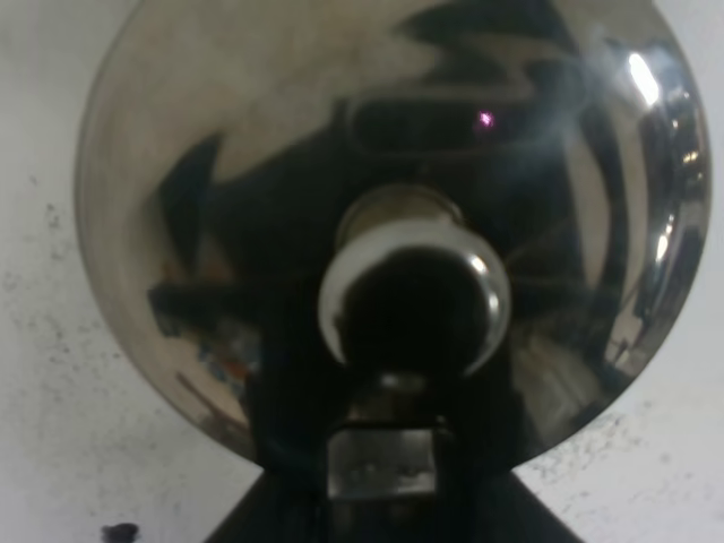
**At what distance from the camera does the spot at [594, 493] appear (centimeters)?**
About 18.9 cm from the camera.

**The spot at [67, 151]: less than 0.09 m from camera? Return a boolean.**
False

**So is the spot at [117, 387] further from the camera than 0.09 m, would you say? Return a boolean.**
True

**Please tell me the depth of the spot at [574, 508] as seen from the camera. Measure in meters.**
0.190 m or so.

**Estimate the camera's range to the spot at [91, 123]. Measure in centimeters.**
That's 15.8 cm.

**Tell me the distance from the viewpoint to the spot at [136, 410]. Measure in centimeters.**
Maybe 18.4 cm.

